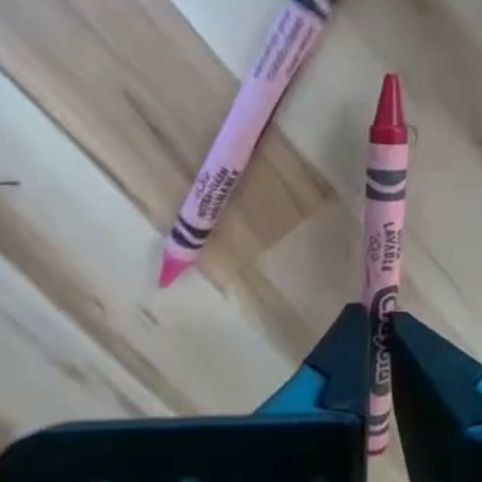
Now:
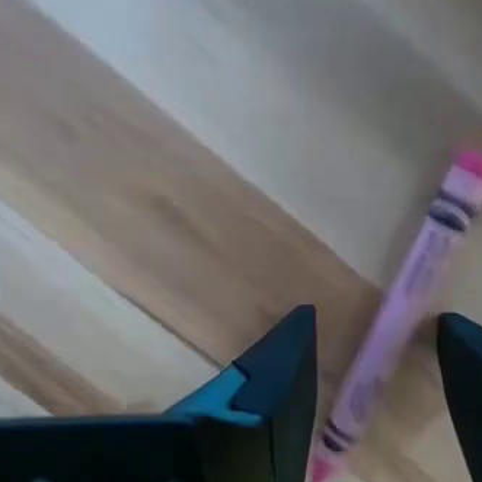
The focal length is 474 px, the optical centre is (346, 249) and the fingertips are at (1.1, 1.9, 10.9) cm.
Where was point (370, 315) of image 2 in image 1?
[226, 103]
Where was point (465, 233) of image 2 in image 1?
[324, 19]
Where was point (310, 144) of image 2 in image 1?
out of view
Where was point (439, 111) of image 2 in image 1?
out of view
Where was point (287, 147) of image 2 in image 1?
out of view
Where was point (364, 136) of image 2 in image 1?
out of view
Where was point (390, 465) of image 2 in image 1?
[243, 276]
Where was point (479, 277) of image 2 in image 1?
[336, 73]
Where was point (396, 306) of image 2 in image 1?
[246, 89]
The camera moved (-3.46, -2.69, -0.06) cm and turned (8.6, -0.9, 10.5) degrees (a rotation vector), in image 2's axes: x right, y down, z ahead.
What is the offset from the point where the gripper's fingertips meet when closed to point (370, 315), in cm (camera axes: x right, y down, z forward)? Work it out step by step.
Same point in image 1: (226, 103)
Lens distortion: small
Corrected for the turn = (226, 103) rotated by (-8.6, 0.9, -10.5) degrees = (220, 201)
Parallax in x = 220 − 370 = -150 px
Pixels from centre = 220 − 346 = -126 px
Depth = (focal length × move right − pixels from centre × move ahead) ÷ parallax = (474 × (-3.46) − (-126) × (-0.06)) ÷ (-150) = (-1640.04 − 7.56) ÷ (-150) = -1647.6 ÷ (-150) = 11.0 cm
Right of the camera = (x − centre x) × depth ÷ focal length = (370 − 346) × 11.0 ÷ 474 = 0.6 cm
Down from the camera = (y − centre y) × depth ÷ focal length = (315 − 249) × 11.0 ÷ 474 = 1.5 cm
From the fingertips = (right, down, depth) − fingertips = (0.6, 1.5, 11.0) − (1.1, 1.9, 10.9) = (-0.5, -0.4, 0.1) cm
Between the fingers? yes
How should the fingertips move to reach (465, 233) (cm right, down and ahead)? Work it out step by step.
Same point in image 1: (324, 19)
Lens distortion: small
Corrected for the turn = (324, 19) rotated by (-8.6, 0.9, -10.5) degrees = (300, 108)
Parallax in x = 300 − 465 = -165 px
Pixels from centre = 300 − 346 = -46 px
Depth = (focal length × move right − pixels from centre × move ahead) ÷ parallax = (474 × (-3.46) − (-46) × (-0.06)) ÷ (-165) = (-1640.04 − 2.76) ÷ (-165) = -1642.8 ÷ (-165) = 10.0 cm
Right of the camera = (x − centre x) × depth ÷ focal length = (465 − 346) × 10.0 ÷ 474 = 2.5 cm
Down from the camera = (y − centre y) × depth ÷ focal length = (233 − 249) × 10.0 ÷ 474 = -0.3 cm
From the fingertips = (right, down, depth) − fingertips = (2.5, -0.3, 10.0) − (1.1, 1.9, 10.9) = (1.4, -2.2, -0.9) cm
Between the fingers? no
